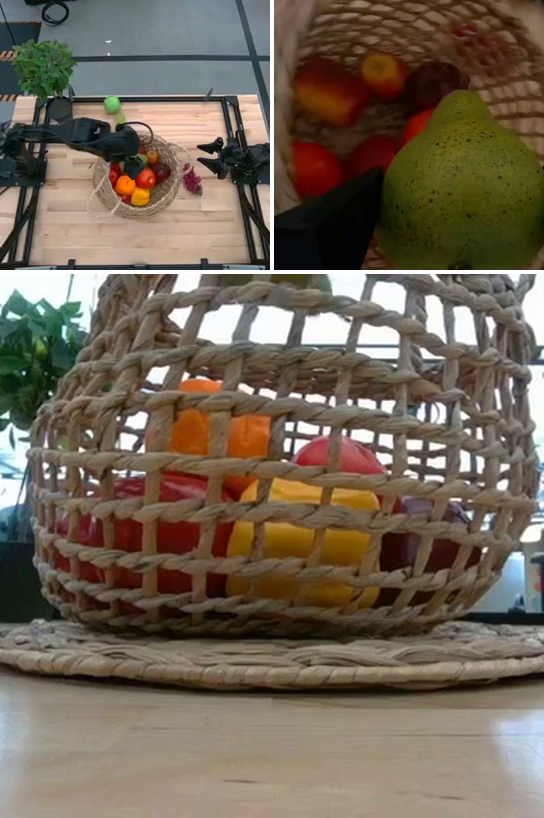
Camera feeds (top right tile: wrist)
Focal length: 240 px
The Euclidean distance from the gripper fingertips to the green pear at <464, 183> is 3.0 centimeters.
